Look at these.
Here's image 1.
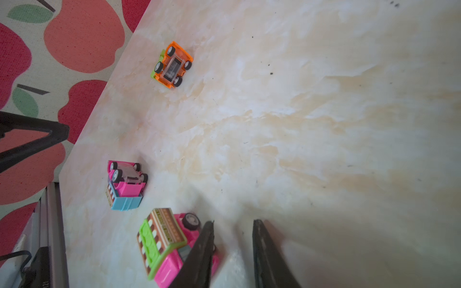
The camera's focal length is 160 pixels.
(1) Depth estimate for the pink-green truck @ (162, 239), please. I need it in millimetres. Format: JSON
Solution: {"result_mm": 95}
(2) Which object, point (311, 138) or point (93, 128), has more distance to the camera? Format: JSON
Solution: {"result": "point (93, 128)"}
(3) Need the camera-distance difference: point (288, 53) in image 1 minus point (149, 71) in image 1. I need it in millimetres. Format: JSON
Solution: {"result_mm": -151}
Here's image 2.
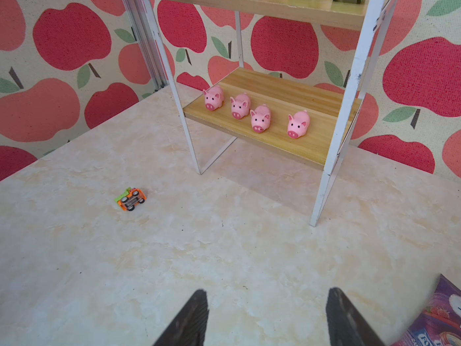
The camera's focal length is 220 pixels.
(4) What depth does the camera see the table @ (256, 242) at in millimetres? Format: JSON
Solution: {"result_mm": 417}
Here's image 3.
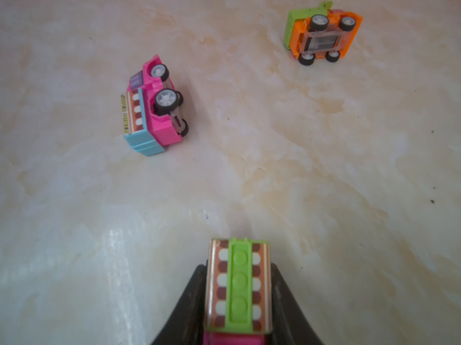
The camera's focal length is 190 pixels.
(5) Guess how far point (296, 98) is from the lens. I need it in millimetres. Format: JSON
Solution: {"result_mm": 145}
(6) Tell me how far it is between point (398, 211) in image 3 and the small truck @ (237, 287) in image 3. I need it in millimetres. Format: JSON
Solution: {"result_mm": 113}
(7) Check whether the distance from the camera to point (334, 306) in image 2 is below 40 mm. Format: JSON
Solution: {"result": false}
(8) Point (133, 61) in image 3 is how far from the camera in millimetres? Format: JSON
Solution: {"result_mm": 155}
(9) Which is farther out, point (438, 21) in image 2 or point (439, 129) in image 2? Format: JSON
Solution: {"result": "point (439, 129) in image 2"}
